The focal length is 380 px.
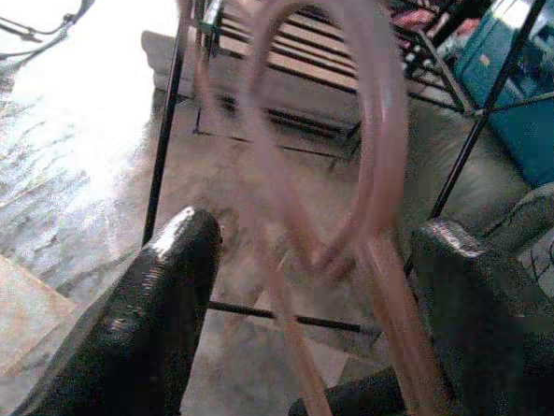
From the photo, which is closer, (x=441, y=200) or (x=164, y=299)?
(x=164, y=299)

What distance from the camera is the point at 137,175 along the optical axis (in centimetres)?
99.7

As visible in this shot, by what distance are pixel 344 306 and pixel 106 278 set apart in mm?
546

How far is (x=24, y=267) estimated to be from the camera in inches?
29.79

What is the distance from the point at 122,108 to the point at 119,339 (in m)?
1.23

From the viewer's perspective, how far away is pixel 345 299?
0.93m

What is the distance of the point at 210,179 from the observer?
1067mm

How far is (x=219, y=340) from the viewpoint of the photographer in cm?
77.3

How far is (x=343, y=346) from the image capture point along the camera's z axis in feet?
2.77

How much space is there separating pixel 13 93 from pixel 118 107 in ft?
0.89

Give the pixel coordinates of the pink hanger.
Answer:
(359, 175)

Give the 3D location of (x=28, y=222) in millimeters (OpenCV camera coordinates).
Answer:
(-539, 33, 819)

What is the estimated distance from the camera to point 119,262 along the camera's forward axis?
82.2 centimetres

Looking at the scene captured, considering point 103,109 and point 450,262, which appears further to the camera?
point 103,109

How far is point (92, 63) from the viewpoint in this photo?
1264 mm

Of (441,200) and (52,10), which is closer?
(441,200)

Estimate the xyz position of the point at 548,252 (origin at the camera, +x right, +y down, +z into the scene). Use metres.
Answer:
(0.399, 0.066, 0.539)

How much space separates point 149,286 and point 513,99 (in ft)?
3.28
